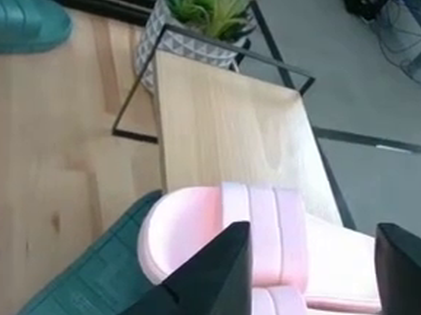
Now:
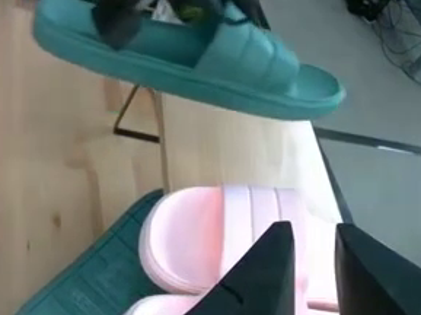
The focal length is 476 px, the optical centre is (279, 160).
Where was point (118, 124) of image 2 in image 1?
[117, 126]
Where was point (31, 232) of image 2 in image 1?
[30, 234]
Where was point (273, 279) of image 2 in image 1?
on the gripper
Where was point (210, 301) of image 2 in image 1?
on the gripper
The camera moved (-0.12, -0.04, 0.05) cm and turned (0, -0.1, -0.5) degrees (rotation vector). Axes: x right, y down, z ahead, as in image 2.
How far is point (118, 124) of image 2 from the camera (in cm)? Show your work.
Match in image 1: (117, 126)
Lens distortion: small
Corrected for the turn = (117, 126) rotated by (0, 0.1, 0.5) degrees = (118, 125)
Shift in y = 125 - 124 = 1 px, too small to triangulate
Depth: about 62.0 cm
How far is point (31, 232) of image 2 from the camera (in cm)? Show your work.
Match in image 1: (30, 234)
Lens distortion: small
Corrected for the turn = (30, 234) rotated by (0, 0.1, 0.5) degrees = (30, 232)
Shift in x = 30 - 31 = -1 px, too small to triangulate
Depth: about 47.4 cm
